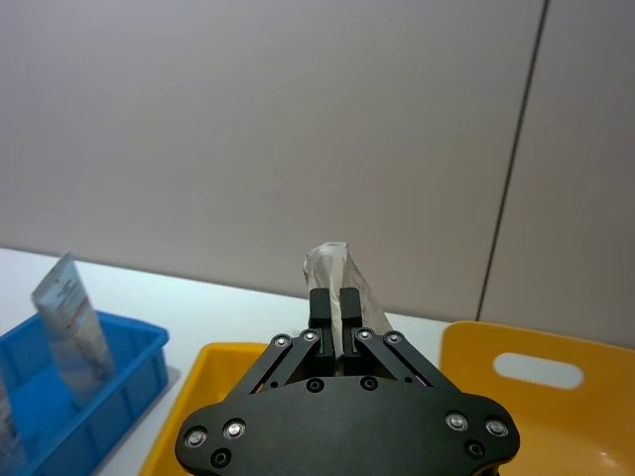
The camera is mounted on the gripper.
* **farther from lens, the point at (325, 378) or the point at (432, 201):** the point at (432, 201)
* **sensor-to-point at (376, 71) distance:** 465 mm
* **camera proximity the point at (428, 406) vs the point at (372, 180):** the point at (428, 406)
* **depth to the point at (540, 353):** 391 mm
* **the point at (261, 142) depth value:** 545 mm
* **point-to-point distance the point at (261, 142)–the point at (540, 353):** 423 mm
